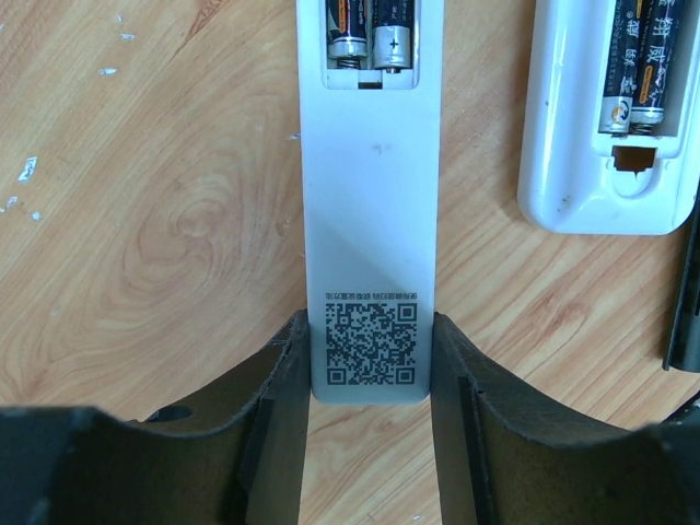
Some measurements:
Query: How far from the camera would you say the spot at pixel (x=638, y=246) is?
Result: Estimated at 146 millimeters.
Query: Between the spot at pixel (x=225, y=154) and the spot at pixel (x=482, y=452), what's closest to the camera?
Result: That would be the spot at pixel (x=482, y=452).
Query: Can you tell how far the spot at pixel (x=570, y=127) is from the camera?
Result: About 119 millimeters.
Query: Based on this photo, what's the distance between the spot at pixel (x=225, y=154) and the spot at pixel (x=116, y=102)?
Result: 33 millimeters
Query: Please estimate how far the spot at pixel (x=404, y=32) lies from the spot at pixel (x=155, y=121).
Result: About 75 millimeters apart.
Query: Let me know whether the spot at pixel (x=116, y=102) is farther from the camera than 90 millimeters. (yes/no)
Result: Yes
